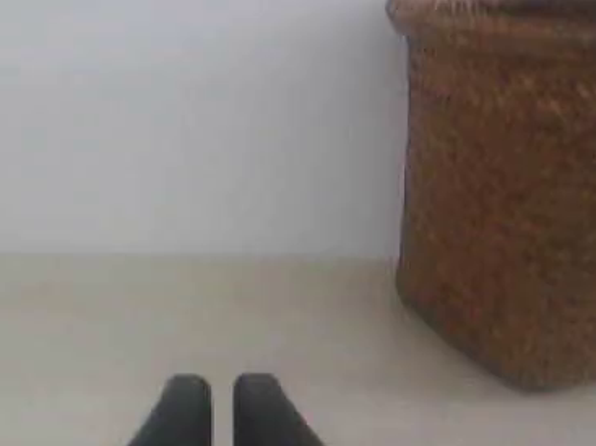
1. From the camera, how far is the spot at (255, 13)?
63.2 cm
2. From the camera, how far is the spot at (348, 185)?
70.0 cm
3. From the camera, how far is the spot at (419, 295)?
61.1 cm
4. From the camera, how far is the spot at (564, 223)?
50.0 cm
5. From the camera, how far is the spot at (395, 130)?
68.4 cm
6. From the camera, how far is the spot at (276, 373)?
53.3 cm
